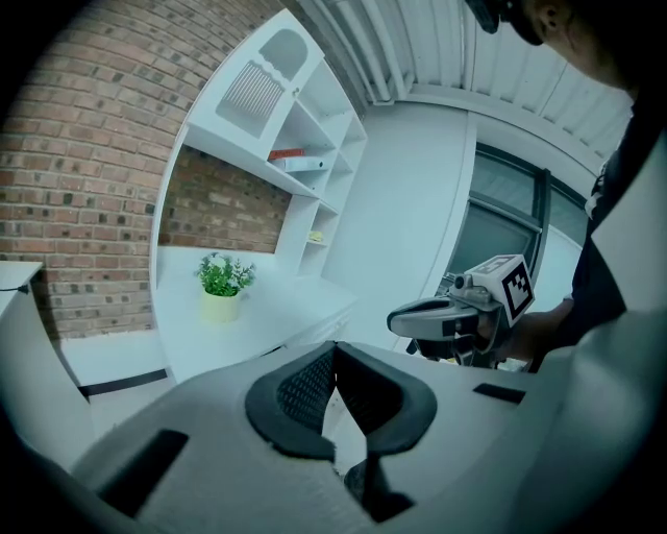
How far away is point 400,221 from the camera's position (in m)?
1.196

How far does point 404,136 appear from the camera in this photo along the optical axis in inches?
46.05

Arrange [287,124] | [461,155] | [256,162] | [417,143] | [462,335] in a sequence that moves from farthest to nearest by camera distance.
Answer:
[417,143] → [461,155] → [287,124] → [256,162] → [462,335]

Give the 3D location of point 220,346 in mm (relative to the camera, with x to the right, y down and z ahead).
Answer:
(-266, 197, 300)

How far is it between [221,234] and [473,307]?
3.287 feet

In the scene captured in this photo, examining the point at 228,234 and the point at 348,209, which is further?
the point at 348,209

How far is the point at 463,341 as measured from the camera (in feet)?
0.517

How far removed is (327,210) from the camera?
41.84 inches

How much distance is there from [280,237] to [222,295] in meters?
0.682

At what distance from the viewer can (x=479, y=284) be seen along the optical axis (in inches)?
6.49

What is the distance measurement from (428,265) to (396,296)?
0.353 metres

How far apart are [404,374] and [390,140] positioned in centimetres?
177.1

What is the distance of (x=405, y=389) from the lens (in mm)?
46

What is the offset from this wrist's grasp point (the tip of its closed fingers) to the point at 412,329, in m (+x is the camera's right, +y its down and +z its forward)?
(0.082, 0.021, 0.051)

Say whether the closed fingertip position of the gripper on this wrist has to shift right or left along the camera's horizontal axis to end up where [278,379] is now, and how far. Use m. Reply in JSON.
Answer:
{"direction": "left", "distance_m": 0.030}

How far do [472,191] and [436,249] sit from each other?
2.615 feet

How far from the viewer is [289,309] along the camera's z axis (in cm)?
59.8

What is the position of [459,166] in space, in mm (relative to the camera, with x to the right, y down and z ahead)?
(1051, -815, 983)

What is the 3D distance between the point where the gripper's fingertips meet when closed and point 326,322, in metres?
0.599

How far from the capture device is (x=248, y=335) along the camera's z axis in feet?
1.243

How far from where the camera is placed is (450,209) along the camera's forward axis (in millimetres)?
1033

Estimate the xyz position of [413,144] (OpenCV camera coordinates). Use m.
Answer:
(0.728, -1.086, 1.141)

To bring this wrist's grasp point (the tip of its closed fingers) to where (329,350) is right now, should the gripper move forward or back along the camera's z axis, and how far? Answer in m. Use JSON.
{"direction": "back", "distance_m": 0.021}

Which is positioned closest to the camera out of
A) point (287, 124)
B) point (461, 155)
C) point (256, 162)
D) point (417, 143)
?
point (256, 162)

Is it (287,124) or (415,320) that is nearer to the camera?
(415,320)

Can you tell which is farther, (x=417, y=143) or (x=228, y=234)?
(x=417, y=143)

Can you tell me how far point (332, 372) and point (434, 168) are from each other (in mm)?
1567
